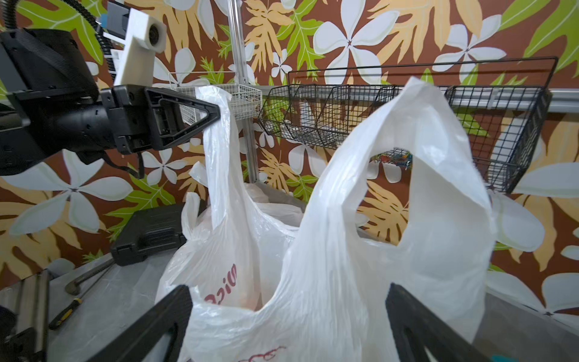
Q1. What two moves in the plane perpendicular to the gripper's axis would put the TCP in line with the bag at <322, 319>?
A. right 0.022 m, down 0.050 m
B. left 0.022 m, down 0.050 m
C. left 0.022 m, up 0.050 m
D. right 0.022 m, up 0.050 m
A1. A

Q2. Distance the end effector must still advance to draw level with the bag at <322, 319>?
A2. 0.020 m

